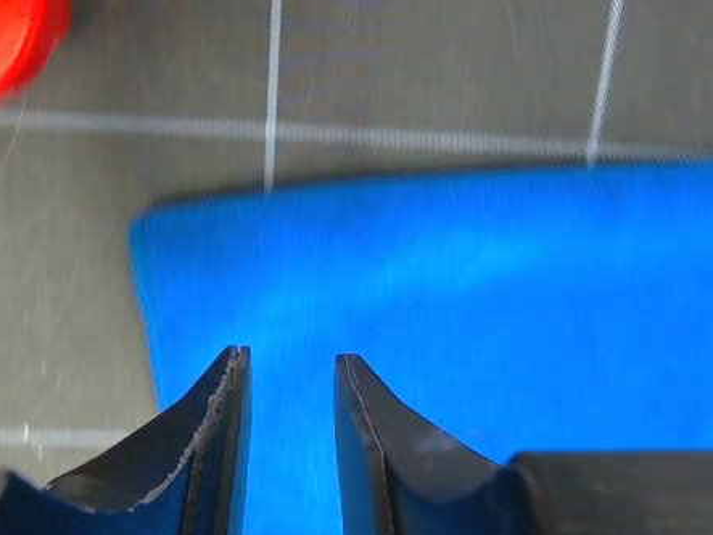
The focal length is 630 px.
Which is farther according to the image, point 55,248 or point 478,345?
point 478,345

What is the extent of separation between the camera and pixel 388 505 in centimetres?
6.4

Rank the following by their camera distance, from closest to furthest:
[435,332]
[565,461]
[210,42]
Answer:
[565,461]
[210,42]
[435,332]

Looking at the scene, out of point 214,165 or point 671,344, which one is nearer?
point 214,165

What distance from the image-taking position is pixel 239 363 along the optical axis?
0.429 ft

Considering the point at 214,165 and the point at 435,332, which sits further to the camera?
the point at 435,332

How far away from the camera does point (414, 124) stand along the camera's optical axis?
0.663 feet

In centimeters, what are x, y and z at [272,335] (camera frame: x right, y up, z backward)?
(-2.8, -2.3, -21.1)

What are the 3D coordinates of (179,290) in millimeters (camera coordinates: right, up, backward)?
(-58, -8, -204)

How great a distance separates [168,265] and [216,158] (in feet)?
0.124

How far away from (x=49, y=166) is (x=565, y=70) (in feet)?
0.537

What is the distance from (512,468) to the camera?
37 millimetres

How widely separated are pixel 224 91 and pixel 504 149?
9.0 centimetres

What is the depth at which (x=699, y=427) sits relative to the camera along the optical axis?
240mm

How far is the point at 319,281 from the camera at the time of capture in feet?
0.686

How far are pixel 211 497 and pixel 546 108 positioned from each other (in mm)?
168

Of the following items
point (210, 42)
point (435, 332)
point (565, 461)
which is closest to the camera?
point (565, 461)

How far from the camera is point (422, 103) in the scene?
0.658 ft

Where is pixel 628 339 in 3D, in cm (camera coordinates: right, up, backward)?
(9.5, -2.5, -22.8)

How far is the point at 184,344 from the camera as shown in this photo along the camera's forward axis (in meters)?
0.208

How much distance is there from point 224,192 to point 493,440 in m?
0.130

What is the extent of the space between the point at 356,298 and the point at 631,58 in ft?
0.376

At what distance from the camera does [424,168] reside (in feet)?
0.675
